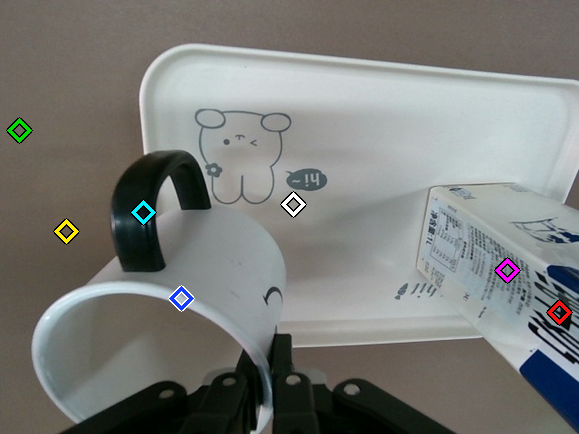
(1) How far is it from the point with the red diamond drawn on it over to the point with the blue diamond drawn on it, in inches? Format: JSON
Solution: {"answer_in": 7.0}
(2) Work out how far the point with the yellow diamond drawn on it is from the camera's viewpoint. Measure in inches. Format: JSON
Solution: {"answer_in": 9.2}
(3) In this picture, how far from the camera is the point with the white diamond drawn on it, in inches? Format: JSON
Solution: {"answer_in": 9.8}
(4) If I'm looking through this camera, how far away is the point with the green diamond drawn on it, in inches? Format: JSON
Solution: {"answer_in": 8.1}
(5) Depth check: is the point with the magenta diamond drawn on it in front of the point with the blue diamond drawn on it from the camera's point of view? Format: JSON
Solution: {"answer": false}
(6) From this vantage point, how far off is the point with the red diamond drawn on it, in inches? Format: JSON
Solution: {"answer_in": 6.7}
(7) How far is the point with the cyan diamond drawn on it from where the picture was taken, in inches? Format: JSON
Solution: {"answer_in": 4.4}
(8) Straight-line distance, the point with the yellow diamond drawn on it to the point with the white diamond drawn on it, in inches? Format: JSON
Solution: {"answer_in": 6.1}
